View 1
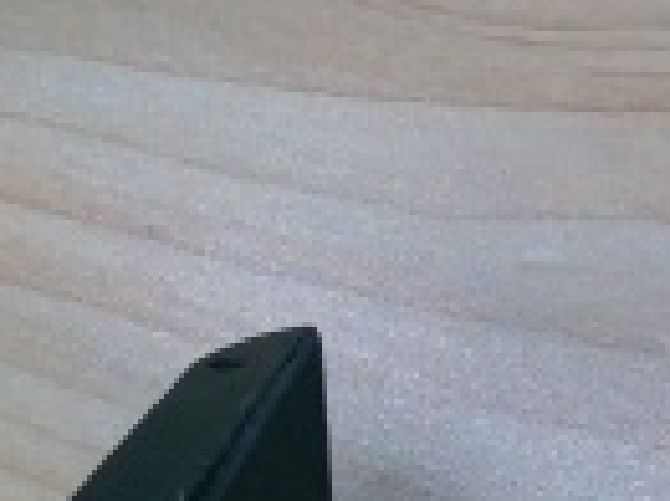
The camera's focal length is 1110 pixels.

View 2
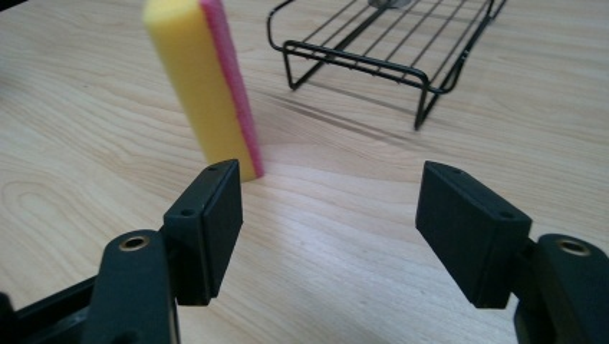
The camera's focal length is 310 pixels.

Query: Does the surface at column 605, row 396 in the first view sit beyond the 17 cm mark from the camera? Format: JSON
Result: {"value": false}
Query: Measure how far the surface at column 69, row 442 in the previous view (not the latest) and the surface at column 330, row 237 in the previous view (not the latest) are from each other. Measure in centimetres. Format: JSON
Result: {"value_cm": 3.5}
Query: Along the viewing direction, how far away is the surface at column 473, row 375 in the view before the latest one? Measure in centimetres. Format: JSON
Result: {"value_cm": 11.4}
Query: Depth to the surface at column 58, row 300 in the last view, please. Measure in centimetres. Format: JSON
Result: {"value_cm": 6.2}
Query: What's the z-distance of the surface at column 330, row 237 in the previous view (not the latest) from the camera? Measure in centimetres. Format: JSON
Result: {"value_cm": 12.7}
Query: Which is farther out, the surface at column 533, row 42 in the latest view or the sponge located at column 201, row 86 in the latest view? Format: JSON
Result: {"value": "surface at column 533, row 42 in the latest view"}
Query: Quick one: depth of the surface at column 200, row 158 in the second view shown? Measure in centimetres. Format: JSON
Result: {"value_cm": 22.2}
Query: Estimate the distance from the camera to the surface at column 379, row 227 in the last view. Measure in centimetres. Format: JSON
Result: {"value_cm": 17.2}
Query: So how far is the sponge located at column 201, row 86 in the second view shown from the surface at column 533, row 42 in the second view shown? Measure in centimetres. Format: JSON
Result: {"value_cm": 29.4}
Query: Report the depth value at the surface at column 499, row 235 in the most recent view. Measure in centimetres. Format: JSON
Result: {"value_cm": 7.1}
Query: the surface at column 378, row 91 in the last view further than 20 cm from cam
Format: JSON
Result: {"value": true}
